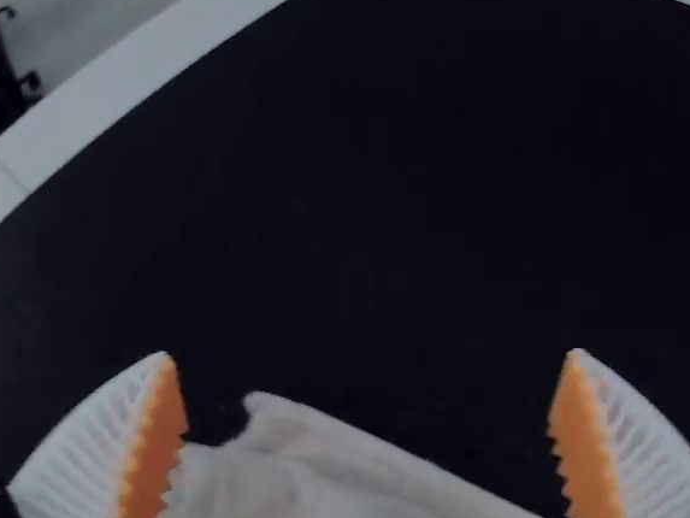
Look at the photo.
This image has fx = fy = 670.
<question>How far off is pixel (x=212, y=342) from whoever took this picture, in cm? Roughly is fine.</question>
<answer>38 cm</answer>
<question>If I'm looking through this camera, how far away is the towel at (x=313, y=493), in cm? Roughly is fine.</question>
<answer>27 cm</answer>
